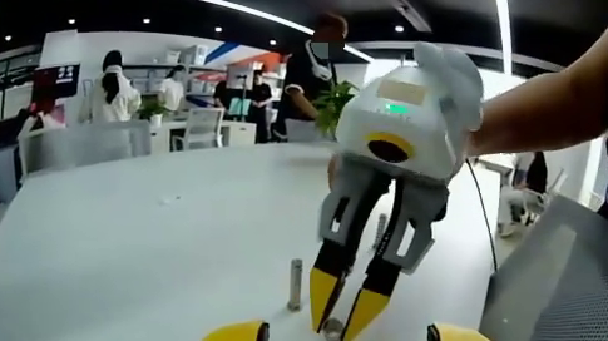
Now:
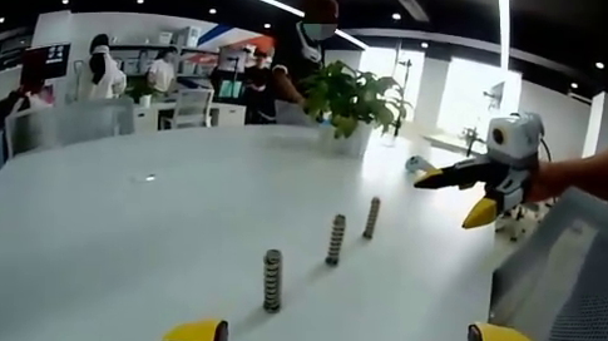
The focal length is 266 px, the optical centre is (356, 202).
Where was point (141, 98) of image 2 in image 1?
[151, 117]
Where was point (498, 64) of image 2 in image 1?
[501, 70]
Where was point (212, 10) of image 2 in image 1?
[218, 28]
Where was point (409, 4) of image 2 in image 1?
[411, 15]
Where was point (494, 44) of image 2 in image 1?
[496, 50]
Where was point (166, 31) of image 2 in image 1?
[173, 50]
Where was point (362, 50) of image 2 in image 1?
[368, 63]
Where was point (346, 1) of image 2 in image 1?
[350, 16]
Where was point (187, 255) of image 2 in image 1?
[219, 266]
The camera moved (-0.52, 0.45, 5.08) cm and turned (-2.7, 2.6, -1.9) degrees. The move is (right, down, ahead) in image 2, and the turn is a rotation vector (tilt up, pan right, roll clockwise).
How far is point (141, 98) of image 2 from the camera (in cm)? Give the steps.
Match in image 1: (151, 117)
Lens distortion: too large to triangulate
Depth ≈ 216.5 cm
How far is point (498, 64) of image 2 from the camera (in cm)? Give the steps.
Match in image 1: (501, 70)
Lens distortion: too large to triangulate
Depth ≈ 426.6 cm
